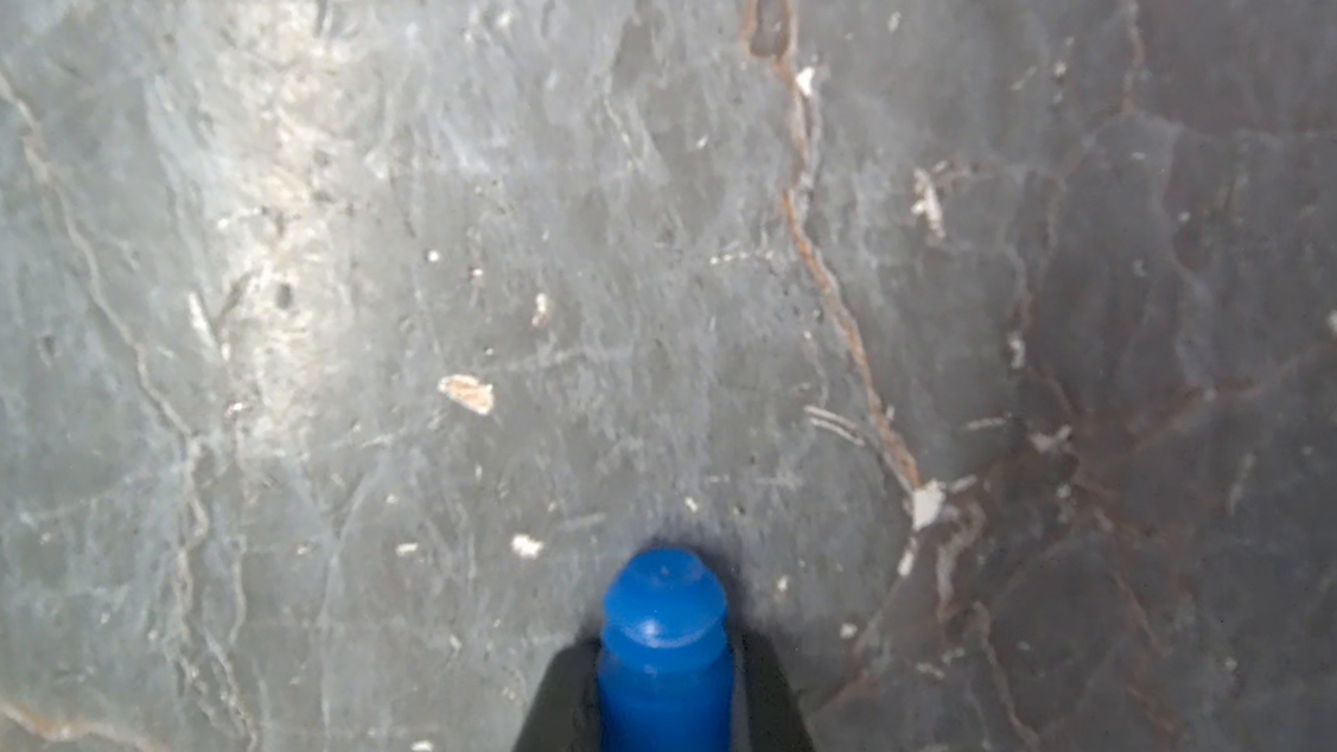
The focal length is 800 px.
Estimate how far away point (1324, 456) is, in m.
0.090
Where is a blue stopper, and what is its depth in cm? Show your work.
Pixel: (668, 668)
Opposite edges: (598, 677), (732, 677)
Size in pixels = 732 - 598 = 134 px
Actual size ≈ 1.5 cm
Depth = focal length · actual size / size in pixels = 800 · 1.5 / 134 = 9.0 cm
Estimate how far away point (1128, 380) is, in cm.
8.9
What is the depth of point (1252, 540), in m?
0.092
